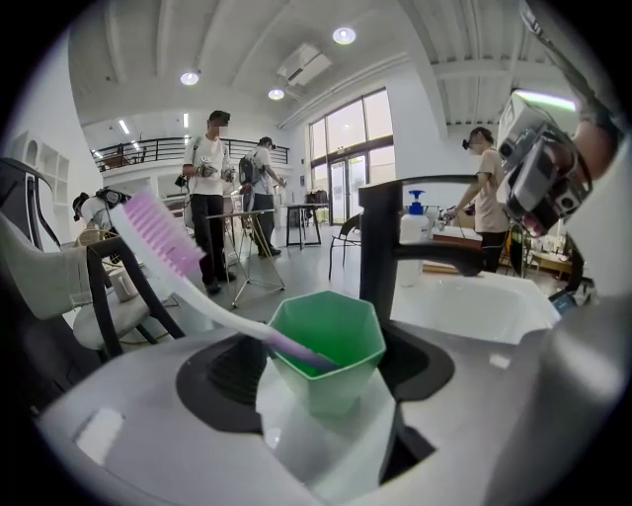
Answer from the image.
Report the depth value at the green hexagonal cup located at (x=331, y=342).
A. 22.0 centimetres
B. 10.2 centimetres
B
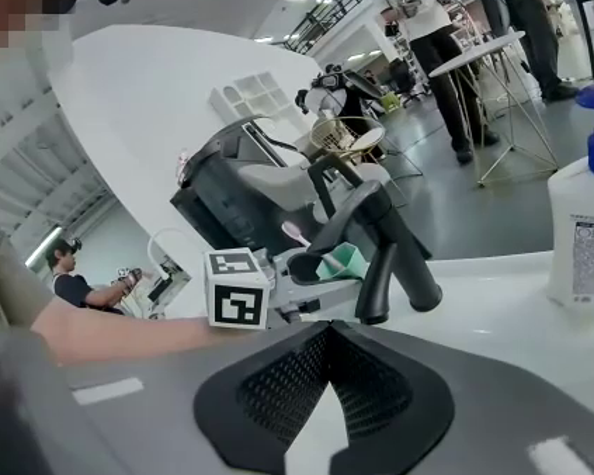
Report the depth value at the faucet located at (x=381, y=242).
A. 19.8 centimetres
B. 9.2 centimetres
A
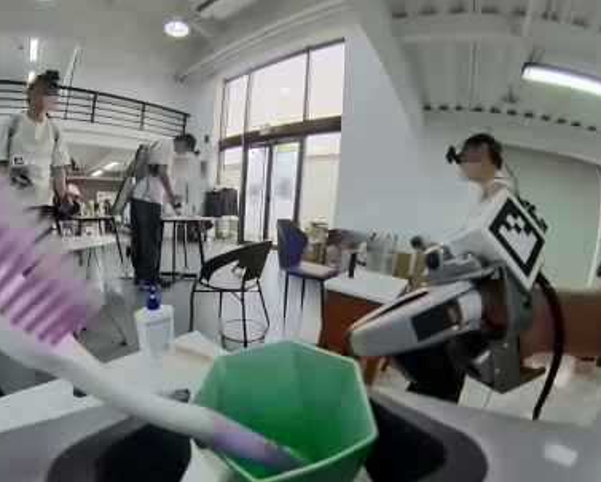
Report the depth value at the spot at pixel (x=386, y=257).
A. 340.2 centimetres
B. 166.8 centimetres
A
